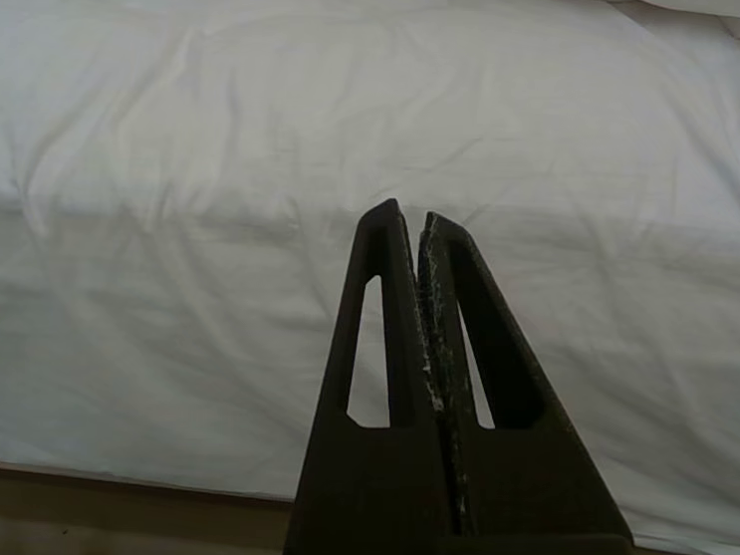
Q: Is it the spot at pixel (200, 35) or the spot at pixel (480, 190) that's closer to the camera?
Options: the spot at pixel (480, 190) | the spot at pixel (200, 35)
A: the spot at pixel (480, 190)
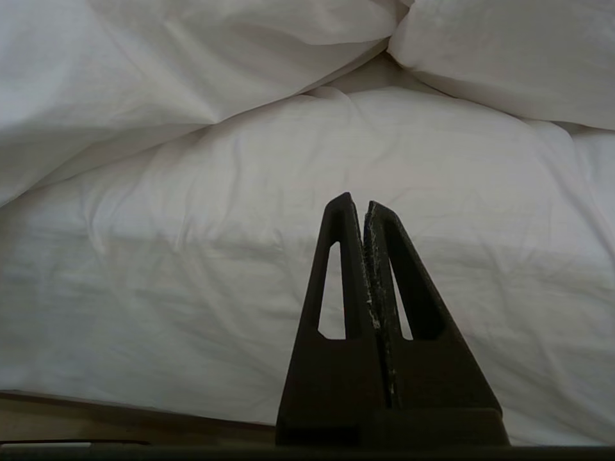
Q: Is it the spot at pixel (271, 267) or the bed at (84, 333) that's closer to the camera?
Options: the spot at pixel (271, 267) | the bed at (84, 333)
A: the spot at pixel (271, 267)
